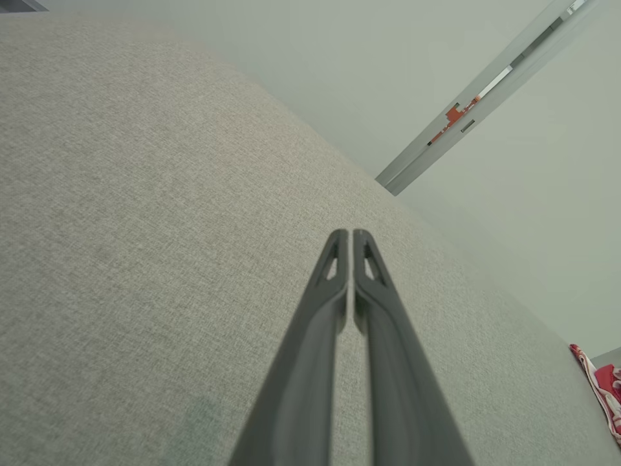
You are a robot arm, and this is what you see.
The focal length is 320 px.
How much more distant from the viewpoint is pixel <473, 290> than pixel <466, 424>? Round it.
0.16 meters

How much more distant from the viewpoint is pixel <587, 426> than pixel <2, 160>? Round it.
0.20 meters

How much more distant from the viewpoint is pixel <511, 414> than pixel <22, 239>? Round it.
0.13 meters

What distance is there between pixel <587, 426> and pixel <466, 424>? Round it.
0.29 meters

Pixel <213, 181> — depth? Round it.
0.25 meters

